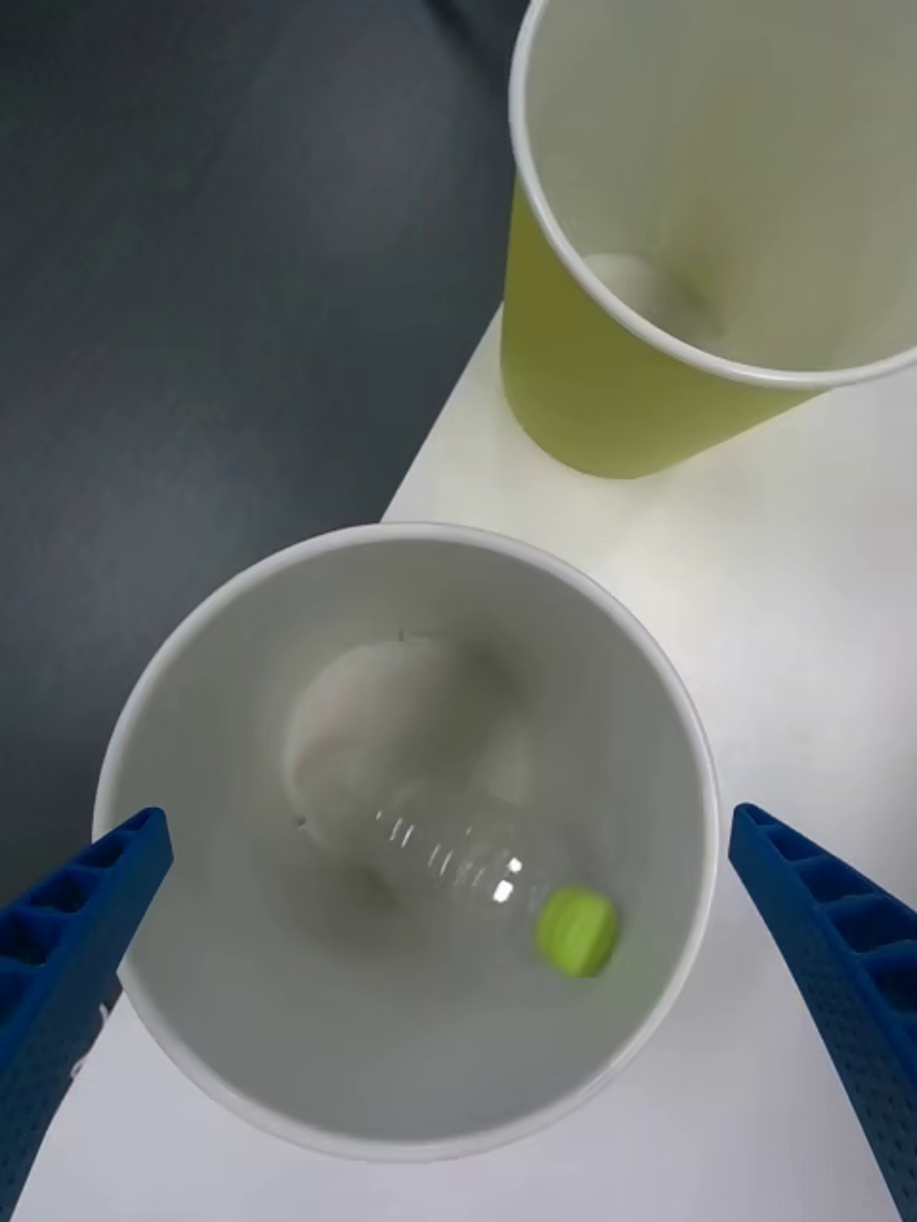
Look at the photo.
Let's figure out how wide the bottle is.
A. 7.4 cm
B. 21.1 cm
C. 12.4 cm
A. 7.4 cm
